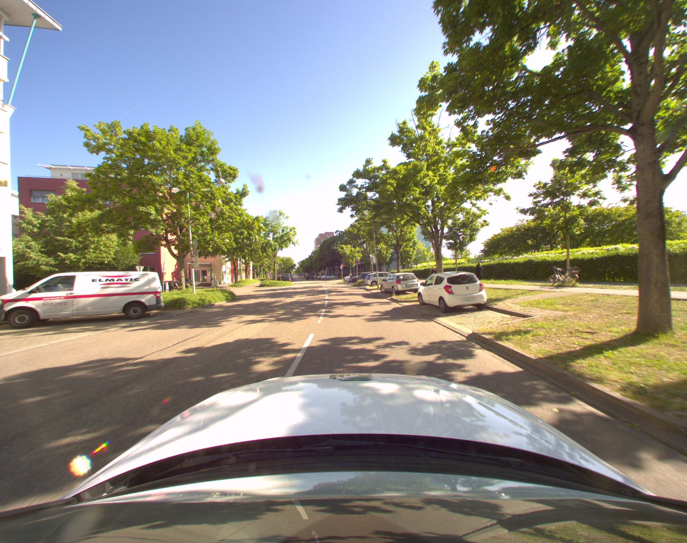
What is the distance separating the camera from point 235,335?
7.25 m

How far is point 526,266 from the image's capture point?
19909 millimetres

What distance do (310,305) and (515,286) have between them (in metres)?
11.3

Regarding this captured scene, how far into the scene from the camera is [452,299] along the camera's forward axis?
375 inches

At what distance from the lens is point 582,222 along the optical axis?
12338mm

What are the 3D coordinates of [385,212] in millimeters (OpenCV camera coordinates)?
(2259, -3091, 14090)

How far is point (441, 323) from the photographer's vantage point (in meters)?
7.91

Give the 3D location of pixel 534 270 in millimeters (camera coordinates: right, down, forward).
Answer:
(14109, -60, 19348)

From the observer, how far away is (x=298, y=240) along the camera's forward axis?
39.1m

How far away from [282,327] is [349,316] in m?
2.57

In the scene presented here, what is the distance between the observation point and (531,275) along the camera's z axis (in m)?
19.4

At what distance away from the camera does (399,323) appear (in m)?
8.10

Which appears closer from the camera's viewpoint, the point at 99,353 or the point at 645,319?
the point at 645,319

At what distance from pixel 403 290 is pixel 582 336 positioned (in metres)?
12.1

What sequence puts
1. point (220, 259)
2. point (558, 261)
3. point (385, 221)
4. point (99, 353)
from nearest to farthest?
point (99, 353) → point (558, 261) → point (385, 221) → point (220, 259)

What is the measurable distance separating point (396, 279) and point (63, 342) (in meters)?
15.2

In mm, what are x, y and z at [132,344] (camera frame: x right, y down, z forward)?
(-5230, 1791, 6650)

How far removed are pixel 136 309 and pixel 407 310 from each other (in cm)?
1120

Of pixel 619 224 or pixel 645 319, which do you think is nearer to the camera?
pixel 645 319

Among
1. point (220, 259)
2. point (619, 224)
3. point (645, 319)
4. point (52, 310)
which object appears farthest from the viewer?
point (220, 259)

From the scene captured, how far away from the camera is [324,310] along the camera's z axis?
445 inches

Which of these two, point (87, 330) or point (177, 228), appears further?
point (177, 228)

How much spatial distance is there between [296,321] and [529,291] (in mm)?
10813
